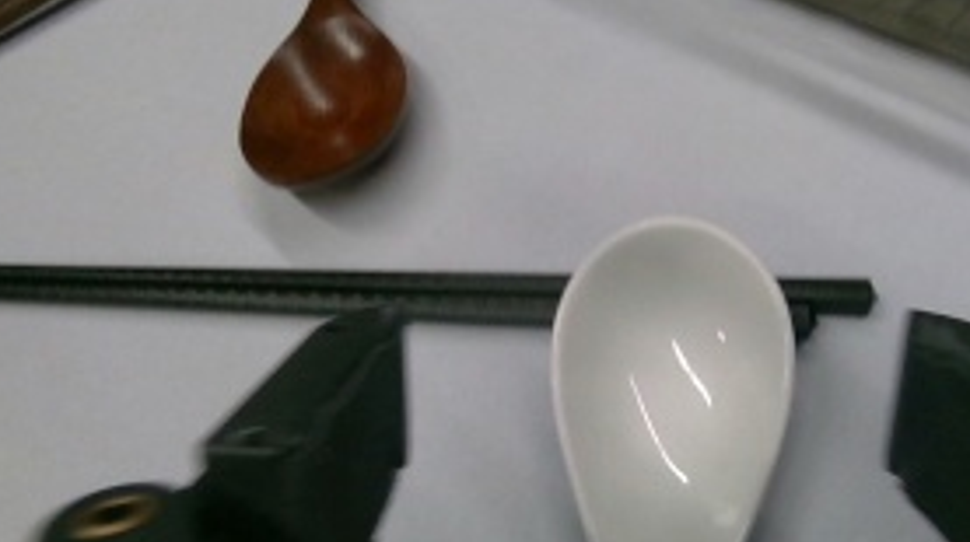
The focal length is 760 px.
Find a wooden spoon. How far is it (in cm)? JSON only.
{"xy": [323, 89], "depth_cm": 18.9}
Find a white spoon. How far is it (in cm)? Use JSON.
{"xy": [674, 403], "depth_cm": 13.4}
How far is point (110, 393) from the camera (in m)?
0.159
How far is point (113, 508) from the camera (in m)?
0.063
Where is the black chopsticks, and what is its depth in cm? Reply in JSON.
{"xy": [267, 295], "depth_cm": 16.7}
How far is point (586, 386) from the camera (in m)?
0.135
